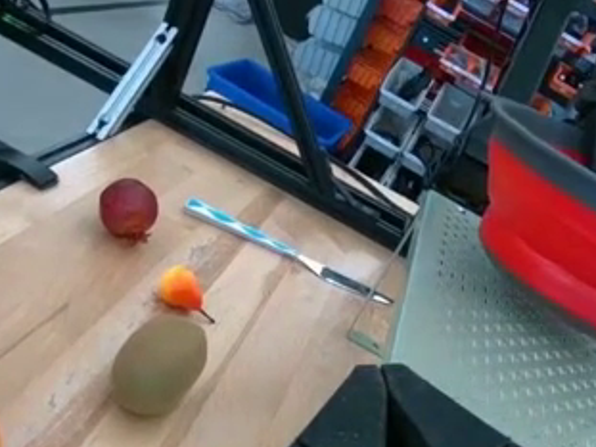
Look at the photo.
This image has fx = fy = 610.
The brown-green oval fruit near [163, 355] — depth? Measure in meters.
0.372 m, roughly.

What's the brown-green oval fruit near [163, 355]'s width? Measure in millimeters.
Looks like 47 mm.

